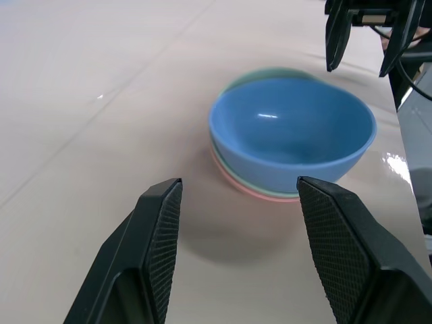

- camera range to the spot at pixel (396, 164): 31cm.
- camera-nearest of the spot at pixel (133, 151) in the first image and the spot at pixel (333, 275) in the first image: The spot at pixel (333, 275) in the first image.
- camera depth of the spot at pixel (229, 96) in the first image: 27cm.
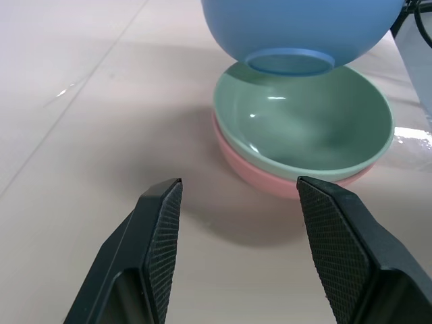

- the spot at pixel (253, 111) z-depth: 25cm.
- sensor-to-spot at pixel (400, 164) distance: 25cm.
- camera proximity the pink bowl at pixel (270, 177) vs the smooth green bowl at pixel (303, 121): The pink bowl.
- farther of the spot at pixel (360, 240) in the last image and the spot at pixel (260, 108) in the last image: The spot at pixel (260, 108) in the last image.
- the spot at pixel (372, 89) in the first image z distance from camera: 41cm.
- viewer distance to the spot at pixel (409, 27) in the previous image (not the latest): 19cm.
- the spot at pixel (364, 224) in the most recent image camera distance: 7cm.
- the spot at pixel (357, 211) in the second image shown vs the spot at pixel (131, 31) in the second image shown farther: The spot at pixel (131, 31) in the second image shown.
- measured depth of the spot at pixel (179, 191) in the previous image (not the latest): 10cm.
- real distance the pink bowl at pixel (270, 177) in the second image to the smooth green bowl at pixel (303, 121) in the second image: 11cm.
